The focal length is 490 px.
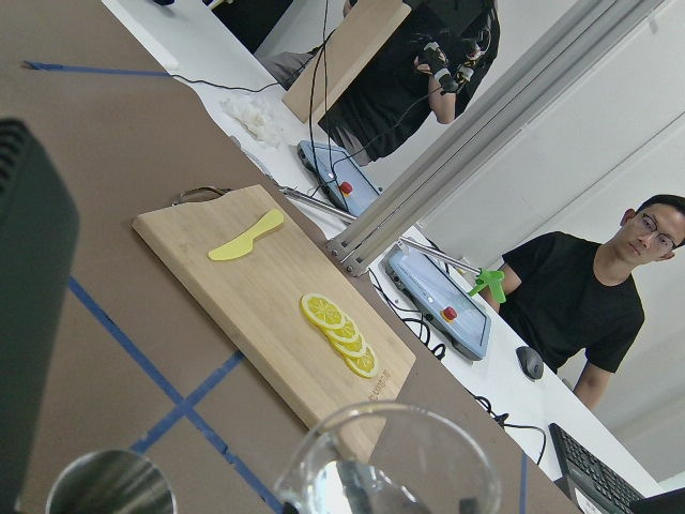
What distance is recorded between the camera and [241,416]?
43.8 cm

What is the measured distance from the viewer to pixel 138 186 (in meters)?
0.547

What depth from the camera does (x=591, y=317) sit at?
5.489 feet

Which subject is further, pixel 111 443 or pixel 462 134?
pixel 462 134

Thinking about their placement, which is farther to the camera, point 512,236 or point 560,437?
point 512,236

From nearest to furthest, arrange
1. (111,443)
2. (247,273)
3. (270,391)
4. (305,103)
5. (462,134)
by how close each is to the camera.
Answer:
(111,443), (270,391), (247,273), (462,134), (305,103)

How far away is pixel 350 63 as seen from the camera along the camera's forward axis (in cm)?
127.7

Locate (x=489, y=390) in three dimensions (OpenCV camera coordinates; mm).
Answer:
(309, 286, 1049)

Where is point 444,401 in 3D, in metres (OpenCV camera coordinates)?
(0.140, 0.203, 0.689)

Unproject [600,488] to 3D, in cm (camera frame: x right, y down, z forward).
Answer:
(55.3, 50.2, 106.1)

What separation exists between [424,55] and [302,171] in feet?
1.888

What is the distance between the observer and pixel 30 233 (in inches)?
3.97

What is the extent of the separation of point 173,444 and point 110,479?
0.591 feet

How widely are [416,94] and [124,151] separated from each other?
1.153 m

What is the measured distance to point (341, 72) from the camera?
4.234 ft

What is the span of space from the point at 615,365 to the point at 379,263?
1100 mm

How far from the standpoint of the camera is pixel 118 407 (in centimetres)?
36.7

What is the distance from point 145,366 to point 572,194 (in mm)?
2383

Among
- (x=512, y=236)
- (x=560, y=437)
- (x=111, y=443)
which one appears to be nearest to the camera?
(x=111, y=443)

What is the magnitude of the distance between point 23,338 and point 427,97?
1623 millimetres

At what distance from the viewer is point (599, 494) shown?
3.408 ft

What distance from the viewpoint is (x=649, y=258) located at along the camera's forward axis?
1.603m

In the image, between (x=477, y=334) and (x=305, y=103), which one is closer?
(x=477, y=334)
